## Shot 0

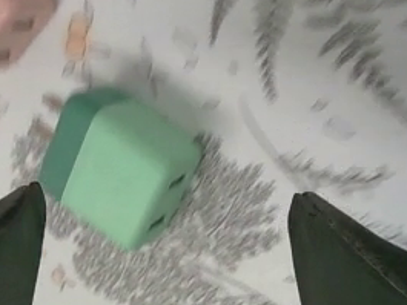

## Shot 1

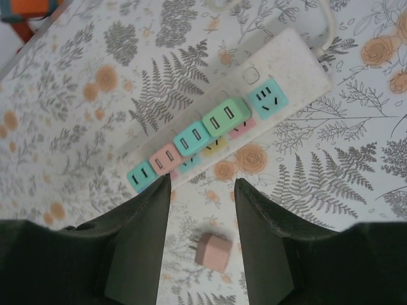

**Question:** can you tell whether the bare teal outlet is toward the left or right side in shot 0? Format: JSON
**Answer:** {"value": "left"}

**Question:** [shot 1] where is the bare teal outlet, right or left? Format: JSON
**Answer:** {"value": "right"}

